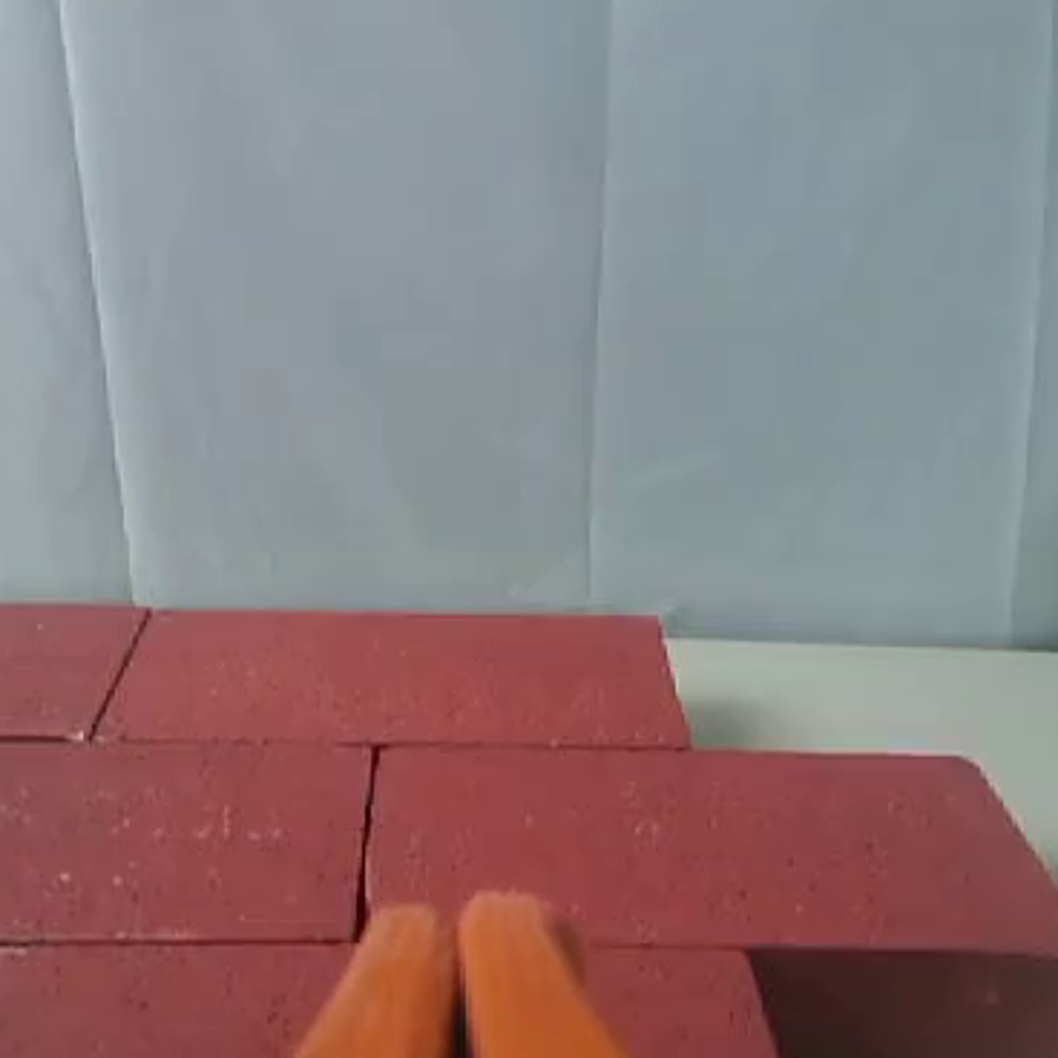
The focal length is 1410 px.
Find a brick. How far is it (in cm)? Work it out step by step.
Location: (248, 677)
Opposite edges: (125, 674), (672, 682)
Span in the image = √((672 - 125)² + (682 - 674)²) = 547 px
Actual span ≈ 23.3 cm
Distance from the camera = focal length · actual span / span in the image = 1410 · 23.3 / 547 = 60.1 cm
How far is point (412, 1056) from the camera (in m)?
0.089
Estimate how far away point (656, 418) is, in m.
0.717
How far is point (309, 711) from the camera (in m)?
0.579
